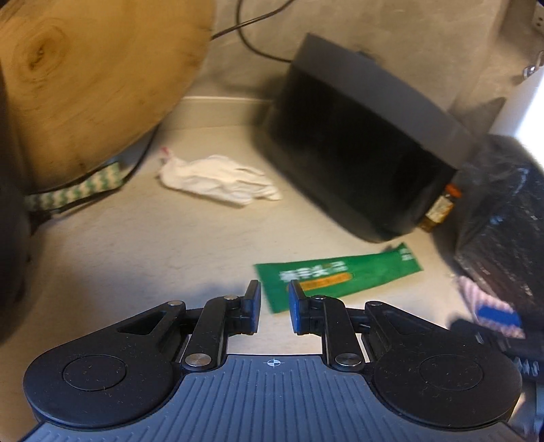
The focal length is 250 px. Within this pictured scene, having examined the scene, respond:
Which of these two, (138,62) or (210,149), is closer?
(138,62)

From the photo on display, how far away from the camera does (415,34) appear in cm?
41.1

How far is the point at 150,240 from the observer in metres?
0.244

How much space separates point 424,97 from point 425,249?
0.315 m

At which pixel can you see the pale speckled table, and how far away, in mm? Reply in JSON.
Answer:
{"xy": [143, 245], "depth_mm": 236}

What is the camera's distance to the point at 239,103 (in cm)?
47.8

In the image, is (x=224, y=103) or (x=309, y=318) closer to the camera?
(x=309, y=318)

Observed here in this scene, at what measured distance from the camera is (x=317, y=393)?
0.049 metres

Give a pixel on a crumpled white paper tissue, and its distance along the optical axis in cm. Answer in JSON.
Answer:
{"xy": [218, 180], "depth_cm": 31.9}

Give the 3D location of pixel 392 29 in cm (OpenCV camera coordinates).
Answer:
(30.1, -49.3, 44.3)

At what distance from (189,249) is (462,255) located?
0.481 metres

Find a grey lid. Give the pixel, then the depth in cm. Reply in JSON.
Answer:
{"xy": [380, 96], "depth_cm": 26.3}

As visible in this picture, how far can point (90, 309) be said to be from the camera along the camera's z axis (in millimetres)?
169

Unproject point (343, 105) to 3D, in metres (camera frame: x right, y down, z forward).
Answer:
(0.094, -0.158, 0.301)

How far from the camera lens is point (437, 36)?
0.376m

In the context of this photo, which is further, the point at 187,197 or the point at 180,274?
the point at 187,197

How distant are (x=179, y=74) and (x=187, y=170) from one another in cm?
12.6

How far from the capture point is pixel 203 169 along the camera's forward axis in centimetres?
32.3

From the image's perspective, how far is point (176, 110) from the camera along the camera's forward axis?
39.5cm

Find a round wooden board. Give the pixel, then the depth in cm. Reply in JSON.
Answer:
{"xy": [88, 85], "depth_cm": 18.1}

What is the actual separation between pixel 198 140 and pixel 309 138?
196 millimetres
